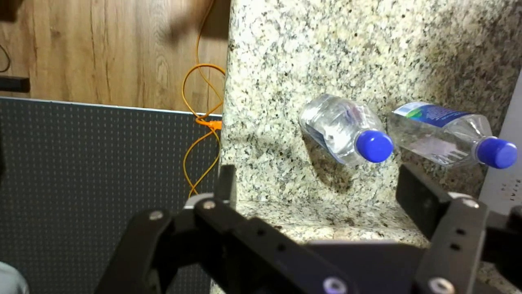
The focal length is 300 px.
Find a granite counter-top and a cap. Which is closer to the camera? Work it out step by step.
Granite counter-top: at (385, 53), depth ~ 44.7 cm
Cap: at (374, 144), depth ~ 28.6 cm
Depths: 28.6 < 44.7
Closer: cap
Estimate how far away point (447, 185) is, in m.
0.52
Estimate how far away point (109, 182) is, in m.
1.29
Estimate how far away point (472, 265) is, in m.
0.08
